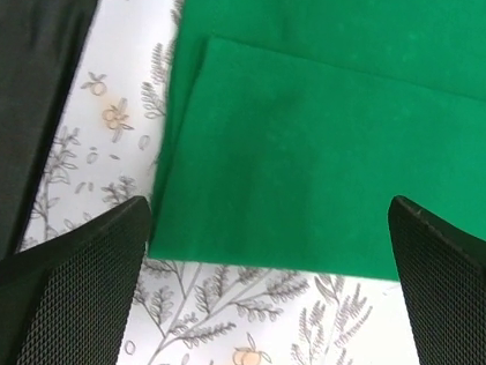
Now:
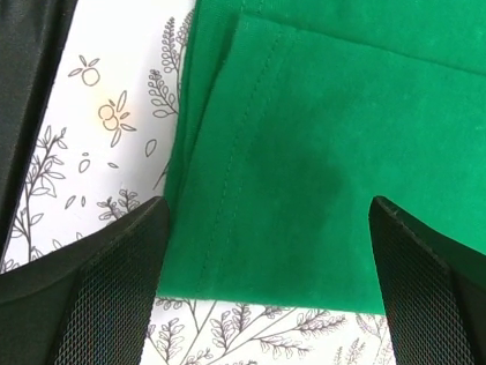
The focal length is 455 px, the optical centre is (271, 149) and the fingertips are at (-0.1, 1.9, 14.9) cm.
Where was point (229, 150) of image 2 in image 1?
[205, 141]
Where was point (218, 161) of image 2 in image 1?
[197, 148]
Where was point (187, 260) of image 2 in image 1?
[175, 227]
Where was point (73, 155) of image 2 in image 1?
[83, 149]
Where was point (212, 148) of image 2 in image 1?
[192, 140]
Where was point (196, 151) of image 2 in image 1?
[179, 143]
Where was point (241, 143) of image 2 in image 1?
[214, 136]
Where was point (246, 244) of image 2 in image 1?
[222, 215]
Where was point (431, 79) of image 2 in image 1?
[356, 83]
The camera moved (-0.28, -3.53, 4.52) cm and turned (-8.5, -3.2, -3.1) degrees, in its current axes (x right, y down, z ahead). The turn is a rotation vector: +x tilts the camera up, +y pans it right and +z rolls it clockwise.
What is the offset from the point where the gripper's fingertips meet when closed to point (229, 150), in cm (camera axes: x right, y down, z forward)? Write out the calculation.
Same point in image 1: (205, 141)
Lens distortion: small
Without the rotation = (205, 141) rotated by (8.5, 3.2, 3.1) degrees = (232, 70)
Parallax in y = 70 − 150 = -80 px
Pixels from centre = 70 − 149 = -79 px
Depth = (focal length × move down − pixels from centre × move ahead) ÷ parallax = (455 × (-3.53) − (-79) × 4.52) ÷ (-80) = (-1606.15 − (-357.08)) ÷ (-80) = -1249.07 ÷ (-80) = 15.6 cm
Right of the camera = (x − centre x) × depth ÷ focal length = (229 − 271) × 15.6 ÷ 455 = -1.4 cm
Down from the camera = (y − centre y) × depth ÷ focal length = (150 − 149) × 15.6 ÷ 455 = 0.0 cm
Offset = (right, down, depth) − fingertips = (-1.4, 0.0, 15.6) − (-0.1, 1.9, 14.9) = (-1.3, -1.9, 0.7) cm
Between the fingers? no
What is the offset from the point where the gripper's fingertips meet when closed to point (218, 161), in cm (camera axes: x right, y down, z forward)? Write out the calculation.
Same point in image 1: (197, 148)
Lens distortion: small
Without the rotation = (197, 148) rotated by (8.5, 3.2, 3.1) degrees = (224, 77)
Parallax in y = 77 − 161 = -84 px
Pixels from centre = 77 − 149 = -72 px
Depth = (focal length × move down − pixels from centre × move ahead) ÷ parallax = (455 × (-3.53) − (-72) × 4.52) ÷ (-84) = (-1606.15 − (-325.44)) ÷ (-84) = -1280.71 ÷ (-84) = 15.2 cm
Right of the camera = (x − centre x) × depth ÷ focal length = (218 − 271) × 15.2 ÷ 455 = -1.8 cm
Down from the camera = (y − centre y) × depth ÷ focal length = (161 − 149) × 15.2 ÷ 455 = 0.4 cm
Offset = (right, down, depth) − fingertips = (-1.8, 0.4, 15.2) − (-0.1, 1.9, 14.9) = (-1.7, -1.5, 0.3) cm
Between the fingers? maybe
